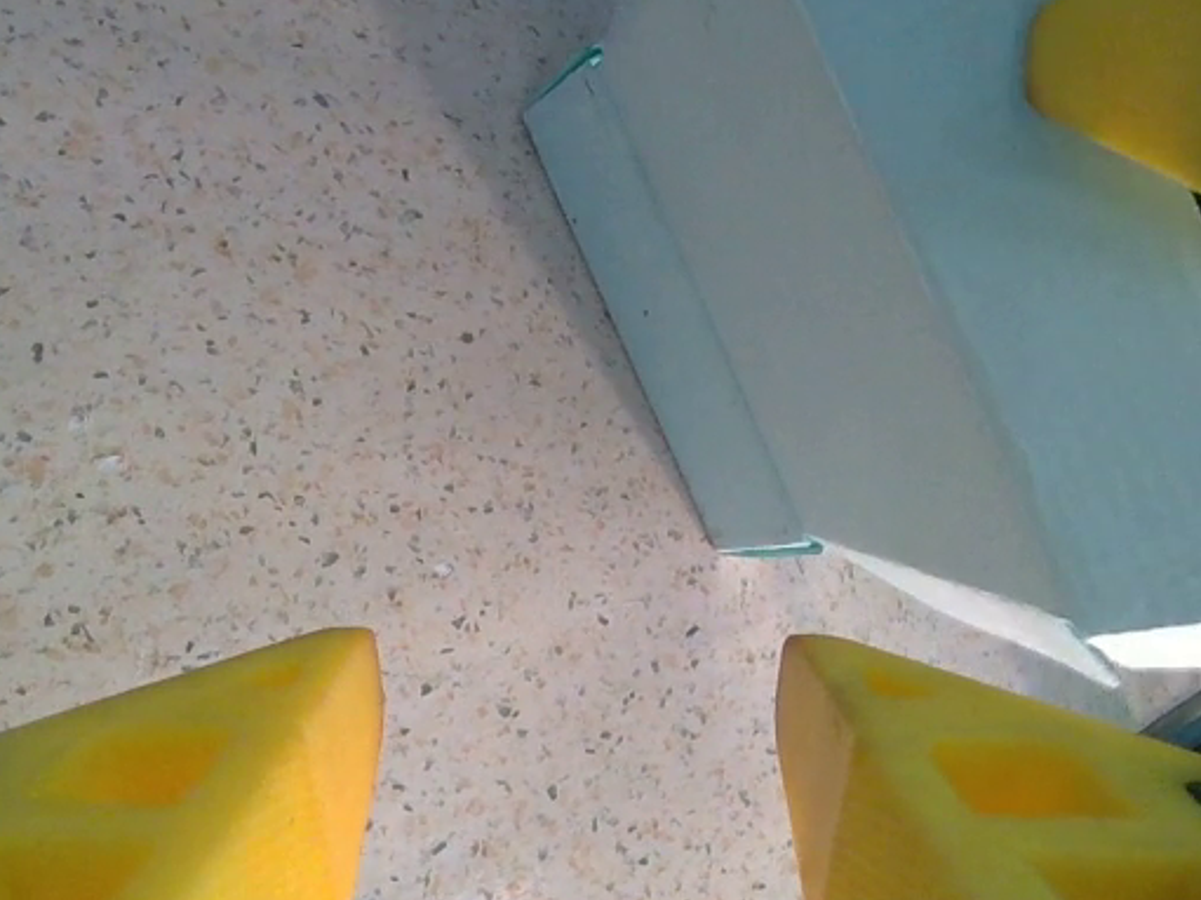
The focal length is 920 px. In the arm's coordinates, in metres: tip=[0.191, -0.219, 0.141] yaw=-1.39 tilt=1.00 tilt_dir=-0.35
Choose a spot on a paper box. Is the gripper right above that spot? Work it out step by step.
Paper box: pixel (788, 259)
Where the gripper would land: (199, 671)
Error right in the image ≈ 0.078 m
Error up in the image ≈ 0.082 m
Image right, in the arm's axes = (cos(yaw), sin(yaw)) = (cos(-1.39), sin(-1.39)) = (0.180, -0.984)
Image up, in the arm's axes = (-sin(yaw), cos(yaw)) = (0.984, 0.180)
Move = error right × image right + error up × image up = 0.078 × (0.180, -0.984) + 0.082 × (0.984, 0.180) = (0.095, -0.062) m
Goal = tip + move = (0.191, -0.219) + (0.095, -0.062) = (0.286, -0.281) m
Distance to move = √(0.095² + (-0.062)²) = 0.113 m
Lined up (within 0.02 m)? 0.113 ≥ 0.02, so no
